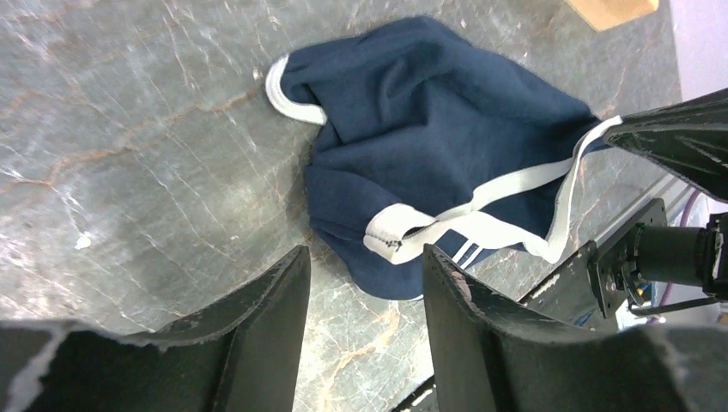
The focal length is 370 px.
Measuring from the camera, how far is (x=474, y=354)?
0.241 ft

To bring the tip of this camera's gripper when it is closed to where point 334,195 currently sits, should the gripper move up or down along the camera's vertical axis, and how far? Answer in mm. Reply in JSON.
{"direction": "up", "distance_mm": 24}

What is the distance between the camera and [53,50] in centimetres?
14.1

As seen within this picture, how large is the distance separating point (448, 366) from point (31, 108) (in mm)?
172

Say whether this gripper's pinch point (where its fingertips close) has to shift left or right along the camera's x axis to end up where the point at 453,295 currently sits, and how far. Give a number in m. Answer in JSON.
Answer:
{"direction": "right", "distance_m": 0.023}

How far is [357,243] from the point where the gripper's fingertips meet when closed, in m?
0.03

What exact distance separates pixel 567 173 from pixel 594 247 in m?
0.17

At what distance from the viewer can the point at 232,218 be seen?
17.9 cm

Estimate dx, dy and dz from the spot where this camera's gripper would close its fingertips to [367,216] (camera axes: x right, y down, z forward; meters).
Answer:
(0.001, -0.014, 0.017)

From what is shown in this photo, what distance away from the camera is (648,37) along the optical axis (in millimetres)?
478

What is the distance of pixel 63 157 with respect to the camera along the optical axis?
14.3 centimetres

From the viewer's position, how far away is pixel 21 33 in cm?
13.6

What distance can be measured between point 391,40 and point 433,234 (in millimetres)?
102

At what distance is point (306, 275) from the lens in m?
0.14

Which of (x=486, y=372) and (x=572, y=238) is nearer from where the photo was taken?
(x=486, y=372)

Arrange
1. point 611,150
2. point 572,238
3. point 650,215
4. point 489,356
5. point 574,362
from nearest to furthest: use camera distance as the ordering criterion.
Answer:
point 574,362 < point 489,356 < point 572,238 < point 611,150 < point 650,215

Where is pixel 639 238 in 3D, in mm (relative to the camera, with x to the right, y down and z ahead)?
(298, 34, 407)

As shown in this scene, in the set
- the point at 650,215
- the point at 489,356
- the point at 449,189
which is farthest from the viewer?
the point at 650,215

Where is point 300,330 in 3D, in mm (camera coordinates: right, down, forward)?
(-23, 42, 125)

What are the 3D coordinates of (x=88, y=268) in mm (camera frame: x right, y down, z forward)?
(-112, 24, 147)

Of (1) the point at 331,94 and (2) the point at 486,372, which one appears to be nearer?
(2) the point at 486,372

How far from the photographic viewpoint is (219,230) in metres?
0.17

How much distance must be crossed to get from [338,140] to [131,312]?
4.98 inches

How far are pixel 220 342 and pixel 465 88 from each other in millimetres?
205

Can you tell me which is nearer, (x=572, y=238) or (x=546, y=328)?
(x=546, y=328)

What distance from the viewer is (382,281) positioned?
192 mm

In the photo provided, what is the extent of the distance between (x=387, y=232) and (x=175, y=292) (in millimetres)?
98
